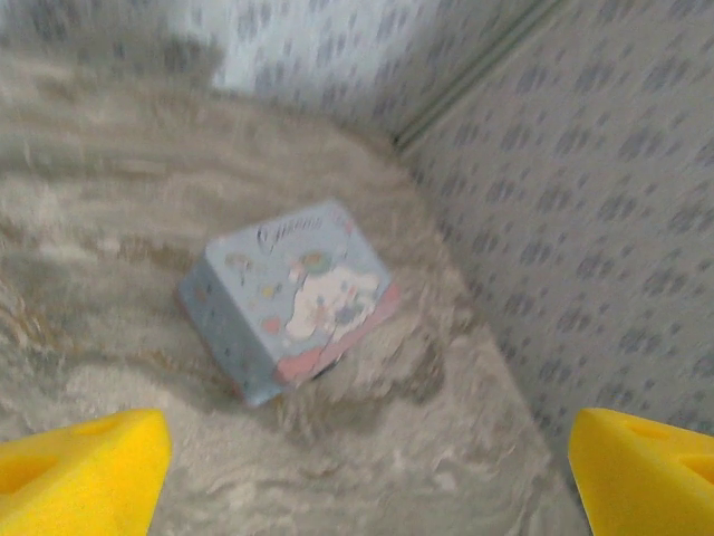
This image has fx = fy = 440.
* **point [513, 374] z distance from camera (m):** 0.717
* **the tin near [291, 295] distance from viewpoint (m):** 0.358
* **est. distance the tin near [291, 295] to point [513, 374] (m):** 0.496
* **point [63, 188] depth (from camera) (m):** 0.356
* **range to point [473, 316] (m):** 0.661
